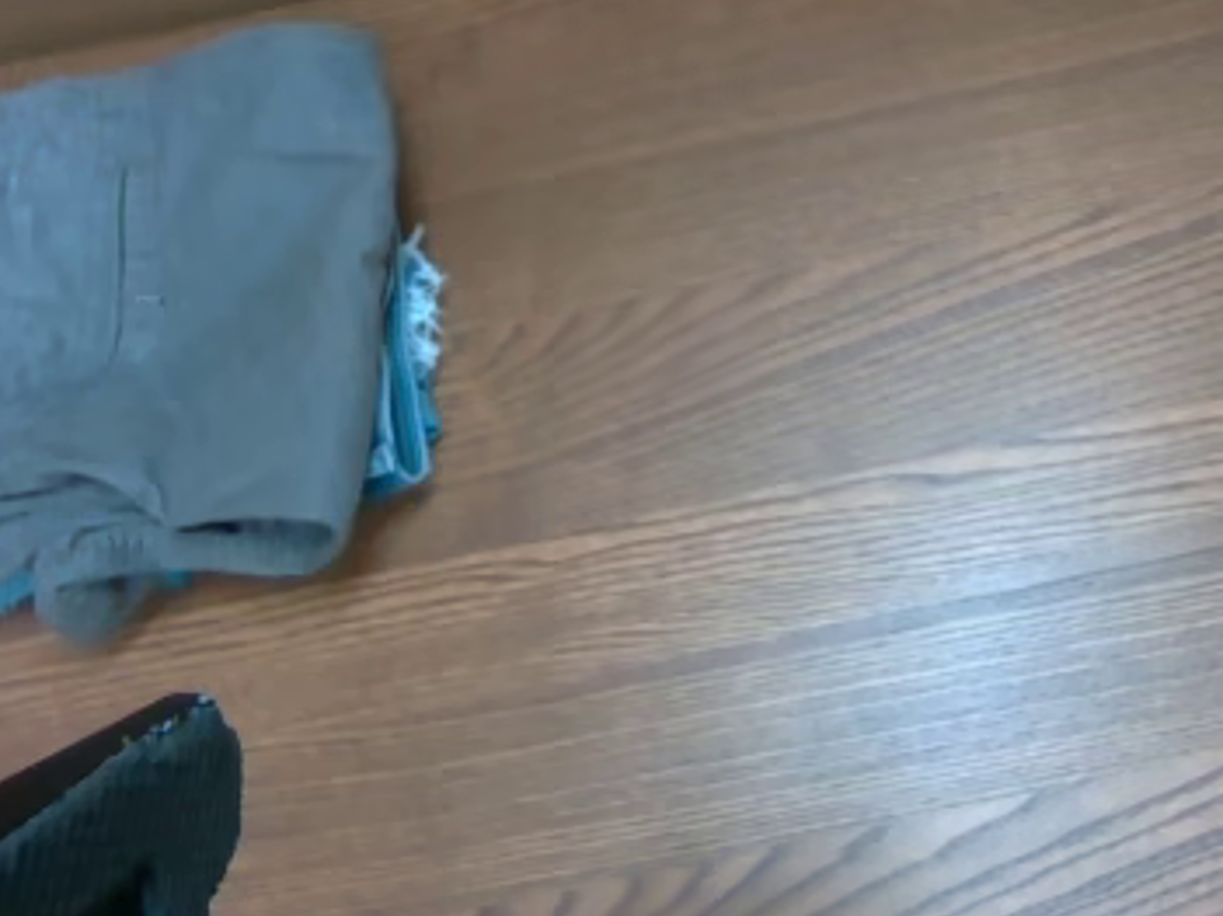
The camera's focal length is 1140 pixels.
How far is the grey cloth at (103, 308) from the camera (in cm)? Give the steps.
True size: about 27.8 cm
Edges: (62, 629), (134, 69)
Size in the image = sqrt((134 - 62)^2 + (629 - 69)^2) = 565 px
Depth = focal length * true size / size in the image = 1140 * 27.8 / 565 = 56.1 cm
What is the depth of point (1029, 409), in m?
0.579
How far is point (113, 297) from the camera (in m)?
0.562
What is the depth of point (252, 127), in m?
0.562
